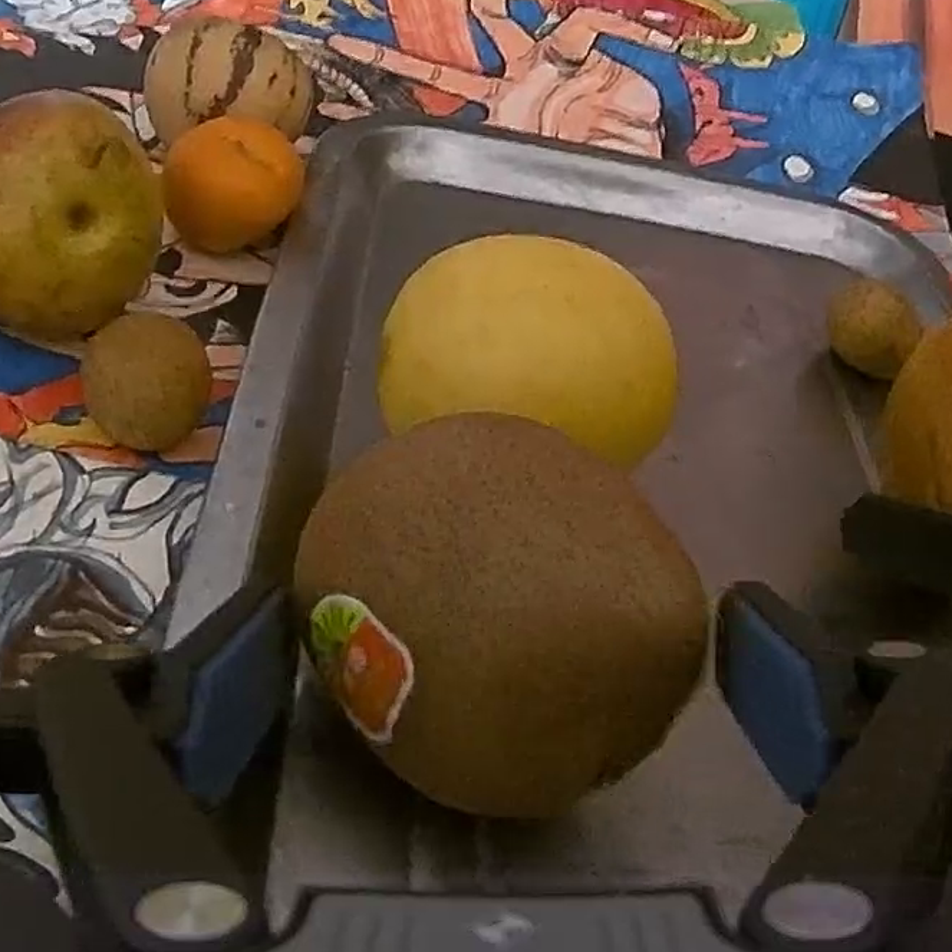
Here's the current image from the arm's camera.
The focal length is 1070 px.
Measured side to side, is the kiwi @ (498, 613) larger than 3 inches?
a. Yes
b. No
b.
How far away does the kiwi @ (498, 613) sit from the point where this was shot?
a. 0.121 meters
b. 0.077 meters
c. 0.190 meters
a.
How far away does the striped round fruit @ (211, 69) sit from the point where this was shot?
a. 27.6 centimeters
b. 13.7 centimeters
a.
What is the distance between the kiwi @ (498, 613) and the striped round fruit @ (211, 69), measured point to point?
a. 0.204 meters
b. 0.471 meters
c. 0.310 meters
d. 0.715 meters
a.
